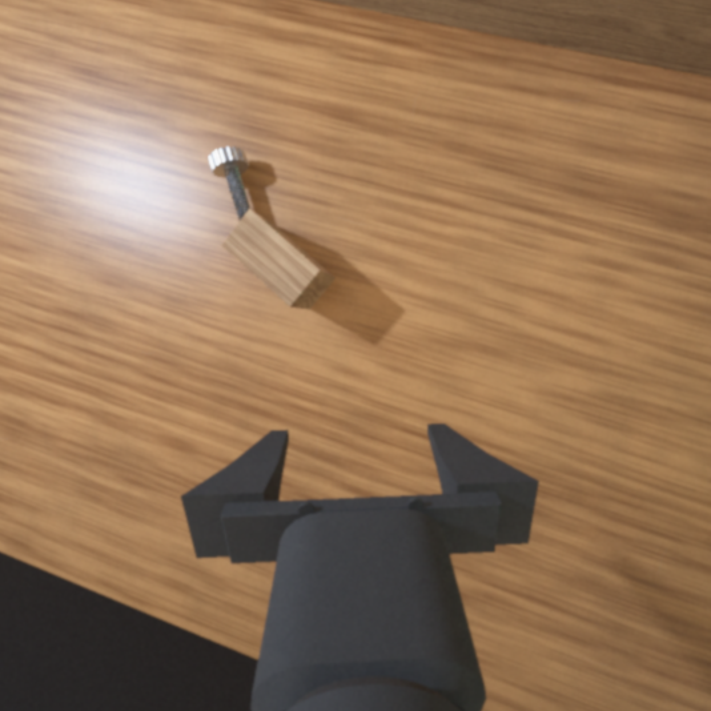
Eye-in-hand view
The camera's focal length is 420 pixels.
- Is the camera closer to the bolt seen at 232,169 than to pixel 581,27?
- yes
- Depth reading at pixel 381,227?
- 325 mm
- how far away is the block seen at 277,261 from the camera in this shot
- 287 mm
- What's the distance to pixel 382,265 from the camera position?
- 327 mm
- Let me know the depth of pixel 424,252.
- 321 mm
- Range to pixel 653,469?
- 307 mm
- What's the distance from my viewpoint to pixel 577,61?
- 294 mm
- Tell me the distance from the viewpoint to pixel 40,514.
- 395 mm
